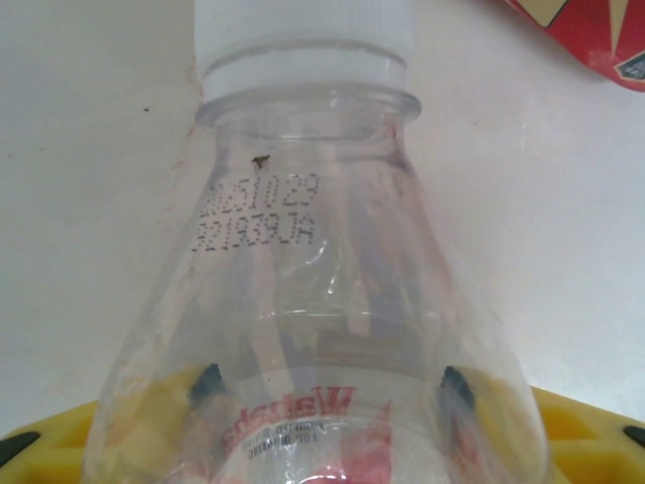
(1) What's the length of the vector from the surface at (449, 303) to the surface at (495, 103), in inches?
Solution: Roughly 2.2in.
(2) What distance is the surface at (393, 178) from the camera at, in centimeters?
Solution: Its depth is about 10.8cm.
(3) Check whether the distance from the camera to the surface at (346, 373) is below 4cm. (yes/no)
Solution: no
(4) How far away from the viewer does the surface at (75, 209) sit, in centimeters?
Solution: It's about 10.6cm away.
